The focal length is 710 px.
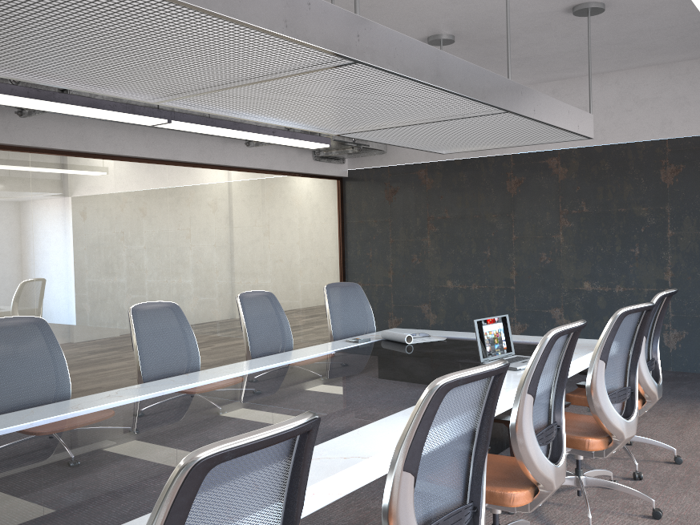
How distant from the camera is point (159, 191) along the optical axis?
7.62 meters

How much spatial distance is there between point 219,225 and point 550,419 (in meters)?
5.72

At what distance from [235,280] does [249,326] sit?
3409 mm

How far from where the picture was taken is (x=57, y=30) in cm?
257

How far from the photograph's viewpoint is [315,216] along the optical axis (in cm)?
977

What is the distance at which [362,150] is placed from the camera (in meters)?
9.10

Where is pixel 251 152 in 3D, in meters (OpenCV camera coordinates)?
(-1.19, -1.32, 8.58)

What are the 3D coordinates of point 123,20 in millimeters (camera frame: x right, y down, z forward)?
(-786, -839, 2468)

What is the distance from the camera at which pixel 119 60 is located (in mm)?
3000

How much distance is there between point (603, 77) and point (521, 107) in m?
4.15

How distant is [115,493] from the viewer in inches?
89.7

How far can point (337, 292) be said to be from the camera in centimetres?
612

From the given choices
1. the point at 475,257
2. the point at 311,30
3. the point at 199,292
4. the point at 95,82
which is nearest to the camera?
the point at 311,30

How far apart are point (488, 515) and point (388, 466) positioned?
5.04 feet

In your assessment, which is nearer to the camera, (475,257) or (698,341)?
(698,341)

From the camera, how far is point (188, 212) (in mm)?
7937

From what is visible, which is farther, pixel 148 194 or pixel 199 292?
pixel 199 292

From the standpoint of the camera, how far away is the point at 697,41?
676cm

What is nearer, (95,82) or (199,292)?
(95,82)

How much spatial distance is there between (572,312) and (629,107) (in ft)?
7.93

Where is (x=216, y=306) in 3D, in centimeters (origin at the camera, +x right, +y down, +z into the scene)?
(-154, 51, 828)

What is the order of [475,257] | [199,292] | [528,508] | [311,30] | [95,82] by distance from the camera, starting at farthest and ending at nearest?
[475,257] > [199,292] > [95,82] > [528,508] > [311,30]

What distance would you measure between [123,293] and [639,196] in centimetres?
565
